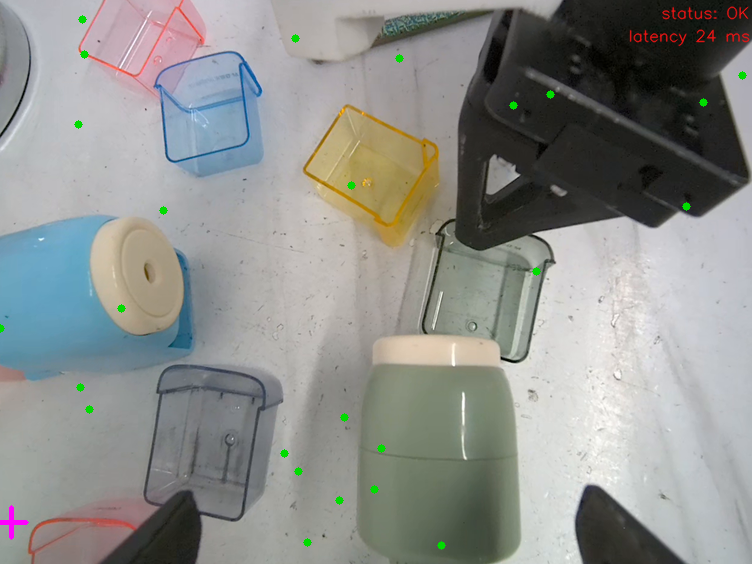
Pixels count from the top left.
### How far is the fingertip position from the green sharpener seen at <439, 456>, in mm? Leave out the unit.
37

